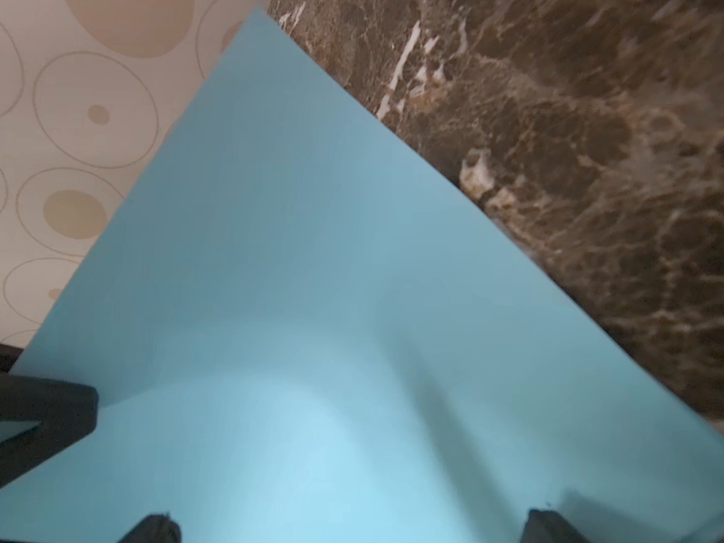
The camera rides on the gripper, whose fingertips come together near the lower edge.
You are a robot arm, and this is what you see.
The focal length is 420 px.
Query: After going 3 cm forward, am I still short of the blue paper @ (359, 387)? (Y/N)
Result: Y.
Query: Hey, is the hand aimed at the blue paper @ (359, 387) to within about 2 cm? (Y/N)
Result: Y.
